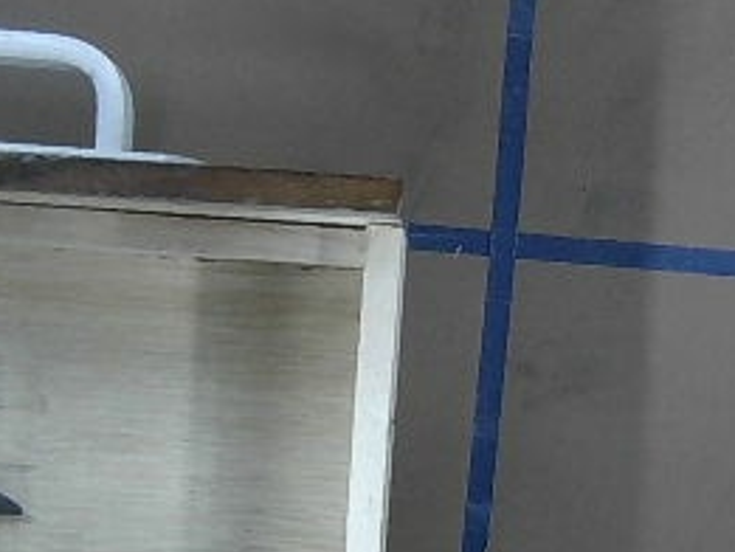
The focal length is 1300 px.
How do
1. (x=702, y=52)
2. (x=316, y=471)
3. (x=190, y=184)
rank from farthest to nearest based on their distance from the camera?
(x=702, y=52) → (x=316, y=471) → (x=190, y=184)

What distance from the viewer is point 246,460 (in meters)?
0.396

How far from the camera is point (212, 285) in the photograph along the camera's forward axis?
39.8 centimetres

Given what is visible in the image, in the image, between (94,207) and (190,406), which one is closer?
(94,207)

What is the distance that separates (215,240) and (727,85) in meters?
0.231

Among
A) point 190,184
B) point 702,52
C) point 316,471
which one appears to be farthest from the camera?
point 702,52

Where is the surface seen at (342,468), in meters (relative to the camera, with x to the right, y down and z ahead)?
(-0.008, 0.059, 0.395)

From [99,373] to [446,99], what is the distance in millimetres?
174

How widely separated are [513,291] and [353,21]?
118 millimetres

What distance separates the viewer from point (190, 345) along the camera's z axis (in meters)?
0.397

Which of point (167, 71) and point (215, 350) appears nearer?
point (215, 350)

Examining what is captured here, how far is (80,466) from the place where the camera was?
0.399 metres

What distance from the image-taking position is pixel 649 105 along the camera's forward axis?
48.9 centimetres

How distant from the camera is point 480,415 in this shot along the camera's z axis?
1.655 ft

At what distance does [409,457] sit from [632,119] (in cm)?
15.6

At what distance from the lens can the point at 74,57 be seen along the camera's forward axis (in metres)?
0.363

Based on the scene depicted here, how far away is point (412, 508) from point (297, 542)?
122 mm

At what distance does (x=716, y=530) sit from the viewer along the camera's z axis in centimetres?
50.2

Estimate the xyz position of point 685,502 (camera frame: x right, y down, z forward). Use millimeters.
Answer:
(126, 90, 502)

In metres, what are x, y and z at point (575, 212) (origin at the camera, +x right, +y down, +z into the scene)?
(0.080, -0.024, 0.495)

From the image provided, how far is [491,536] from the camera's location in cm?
50.8

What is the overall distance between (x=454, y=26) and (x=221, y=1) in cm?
8.7
